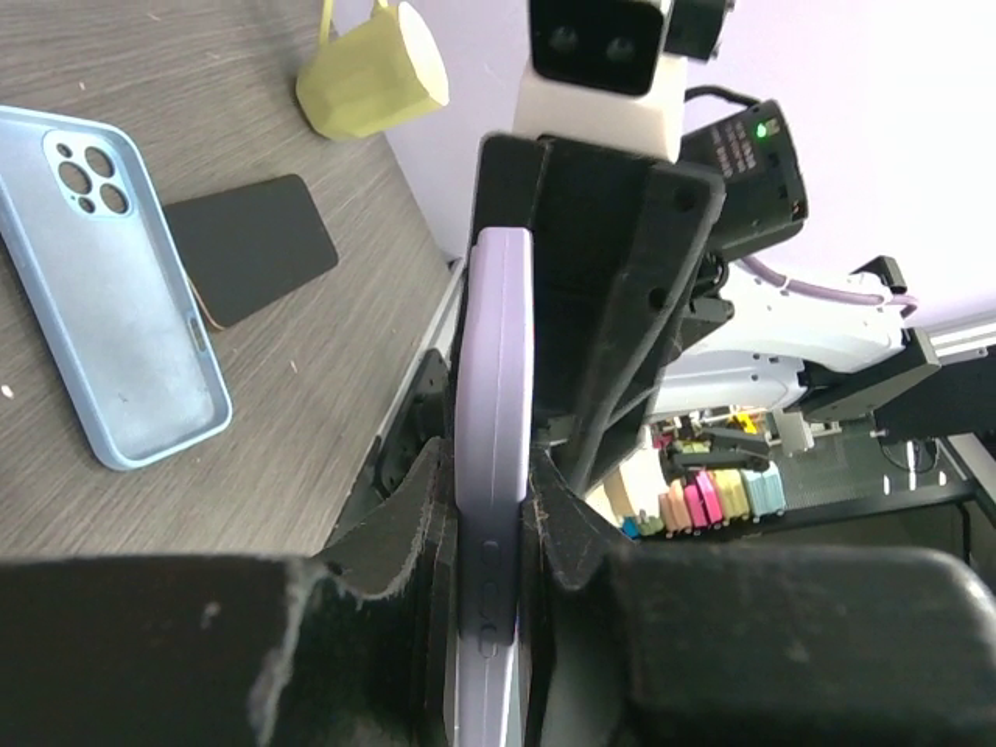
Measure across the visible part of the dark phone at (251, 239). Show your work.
Physical span ≈ 7.5 cm
Edge pixels: (232, 190), (276, 300)
Span in the image = √((276 − 232)² + (300 − 190)²) = 118 px
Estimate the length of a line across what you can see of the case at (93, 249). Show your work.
Physical span ≈ 16.6 cm
Edge pixels: (35, 112), (178, 448)
Span in the image = √((178 − 35)² + (448 − 112)²) = 365 px
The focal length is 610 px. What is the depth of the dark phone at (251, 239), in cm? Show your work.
Distance = focal length × physical span ÷ span in the image = 610 × 7.5 ÷ 118 = 38.8 cm
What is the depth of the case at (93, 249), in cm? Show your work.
Distance = focal length × physical span ÷ span in the image = 610 × 16.6 ÷ 365 = 27.7 cm
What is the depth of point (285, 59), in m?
0.513
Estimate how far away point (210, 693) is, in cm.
2.9
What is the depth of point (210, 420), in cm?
33.3
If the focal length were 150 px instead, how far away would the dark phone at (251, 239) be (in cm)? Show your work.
Distance = focal length × physical span ÷ span in the image = 150 × 7.5 ÷ 118 = 9.5 cm
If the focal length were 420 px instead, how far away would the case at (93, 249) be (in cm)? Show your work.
Distance = focal length × physical span ÷ span in the image = 420 × 16.6 ÷ 365 = 19.1 cm
